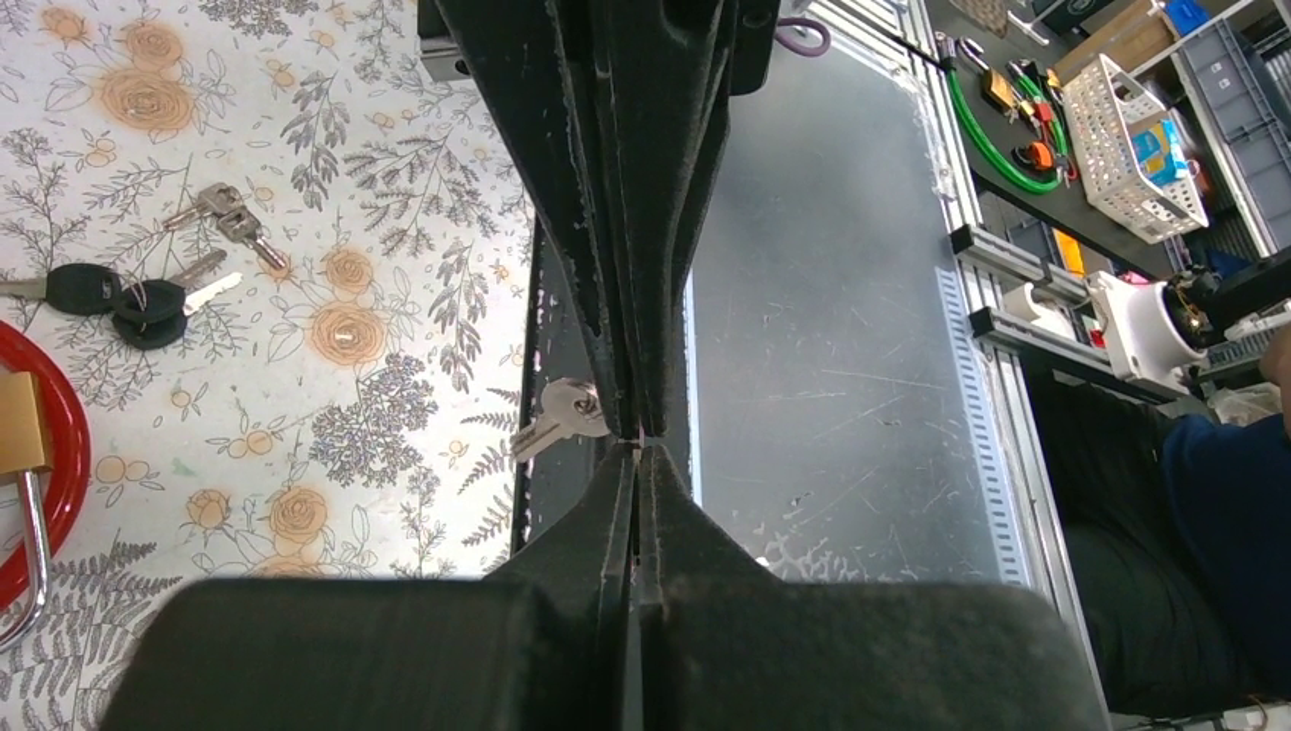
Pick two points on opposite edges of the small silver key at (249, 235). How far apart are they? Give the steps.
True size: about 4.2 cm
Opposite edges: (227, 213), (282, 268)
Size in pixels = sqrt((282 - 227)^2 + (268 - 213)^2) = 78 px
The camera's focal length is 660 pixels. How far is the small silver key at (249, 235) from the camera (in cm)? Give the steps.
Depth = focal length * true size / size in pixels = 660 * 4.2 / 78 = 35.5 cm
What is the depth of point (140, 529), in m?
0.30
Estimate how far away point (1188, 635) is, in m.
0.72
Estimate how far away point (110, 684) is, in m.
0.28
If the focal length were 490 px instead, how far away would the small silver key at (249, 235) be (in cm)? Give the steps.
Depth = focal length * true size / size in pixels = 490 * 4.2 / 78 = 26.4 cm
